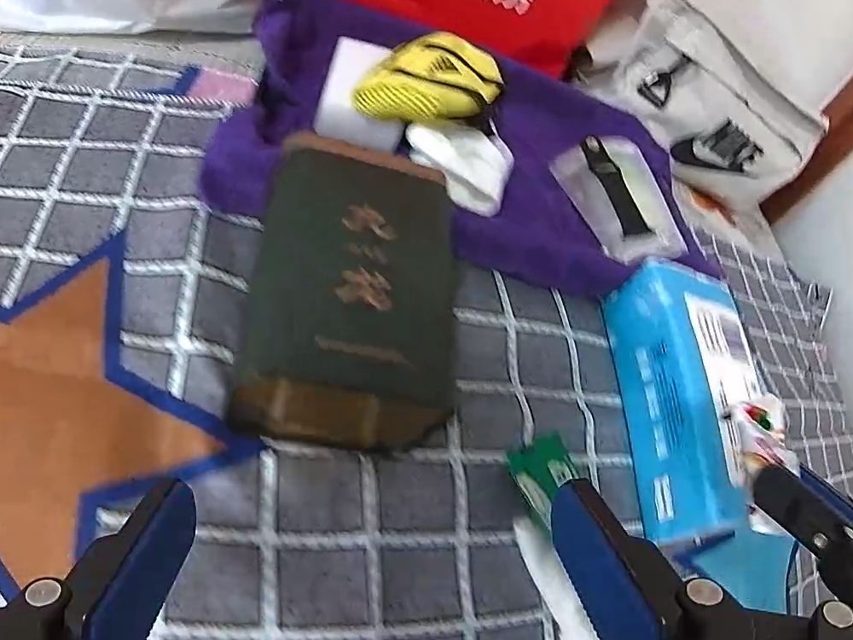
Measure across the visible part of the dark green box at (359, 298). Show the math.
Real size ≈ 7.6 cm
Edge pixels: (251, 278), (455, 316)
Size in pixels = √((455 − 251)² + (316 − 278)²) = 208 px
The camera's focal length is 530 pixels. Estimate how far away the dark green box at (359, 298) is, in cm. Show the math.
Depth = focal length × real size / size in pixels = 530 × 7.6 / 208 = 19.4 cm
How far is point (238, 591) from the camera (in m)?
0.178
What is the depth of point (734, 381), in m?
0.252
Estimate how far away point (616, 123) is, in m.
0.411
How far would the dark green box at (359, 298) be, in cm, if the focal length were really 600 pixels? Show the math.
Depth = focal length × real size / size in pixels = 600 × 7.6 / 208 = 21.9 cm
